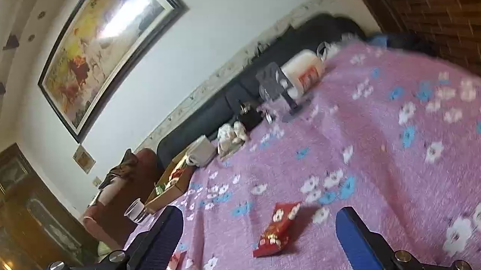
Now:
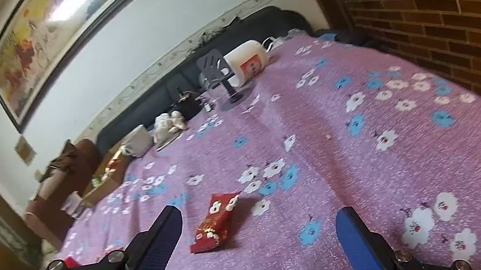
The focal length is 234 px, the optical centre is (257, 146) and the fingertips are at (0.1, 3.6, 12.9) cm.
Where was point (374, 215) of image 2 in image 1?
[420, 225]
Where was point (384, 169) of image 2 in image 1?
[431, 181]
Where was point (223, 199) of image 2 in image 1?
[286, 208]
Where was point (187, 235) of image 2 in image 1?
[250, 240]
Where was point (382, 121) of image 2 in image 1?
[431, 132]
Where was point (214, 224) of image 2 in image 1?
[277, 231]
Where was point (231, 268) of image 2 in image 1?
out of view
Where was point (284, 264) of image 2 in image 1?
[338, 268]
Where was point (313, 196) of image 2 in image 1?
[367, 205]
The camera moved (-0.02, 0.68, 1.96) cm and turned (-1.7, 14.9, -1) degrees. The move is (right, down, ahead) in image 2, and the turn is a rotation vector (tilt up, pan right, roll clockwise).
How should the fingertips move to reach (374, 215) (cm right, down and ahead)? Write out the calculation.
In image 1: (420, 225)
Lens distortion: too large to triangulate
Depth by eye ≈ 13.9 cm
Right of the camera ≈ 7.9 cm
Down from the camera ≈ 4.7 cm
Offset = (right, down, depth) - fingertips = (7.9, 4.7, 13.9) - (0.1, 3.6, 12.9) = (7.8, 1.1, 1.0) cm
Between the fingers? no
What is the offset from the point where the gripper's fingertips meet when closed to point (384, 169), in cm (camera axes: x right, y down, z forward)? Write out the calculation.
In image 1: (431, 181)
Lens distortion: too large to triangulate
Depth by eye ≈ 15.6 cm
Right of the camera ≈ 9.5 cm
Down from the camera ≈ 1.7 cm
Offset = (right, down, depth) - fingertips = (9.5, 1.7, 15.6) - (0.1, 3.6, 12.9) = (9.4, -1.9, 2.7) cm
Between the fingers? no
